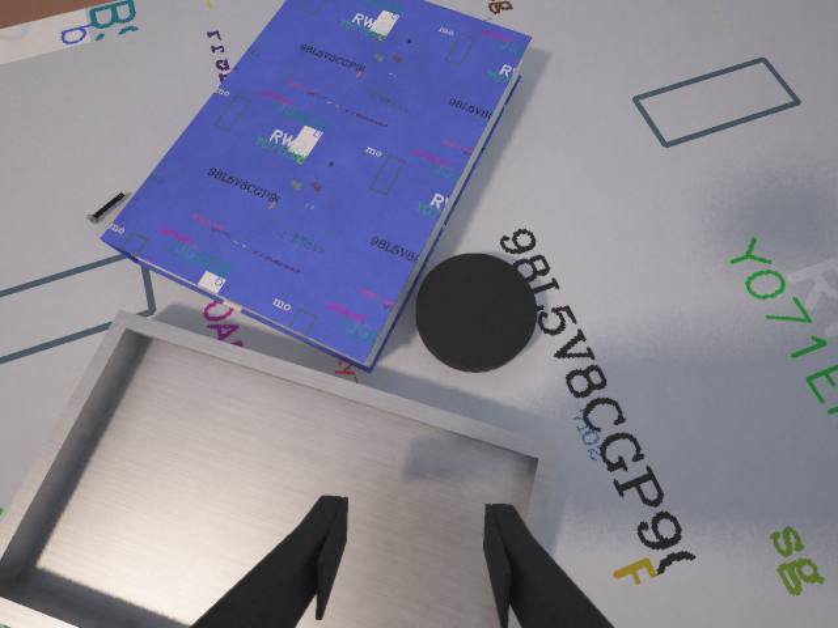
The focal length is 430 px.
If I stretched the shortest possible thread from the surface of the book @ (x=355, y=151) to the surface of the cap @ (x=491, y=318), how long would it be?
4 millimetres
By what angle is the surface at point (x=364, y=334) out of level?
0°
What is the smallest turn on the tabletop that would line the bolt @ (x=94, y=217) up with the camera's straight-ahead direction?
41°
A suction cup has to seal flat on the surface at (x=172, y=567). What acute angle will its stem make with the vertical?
0°
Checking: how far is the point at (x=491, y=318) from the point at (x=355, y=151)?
99 millimetres
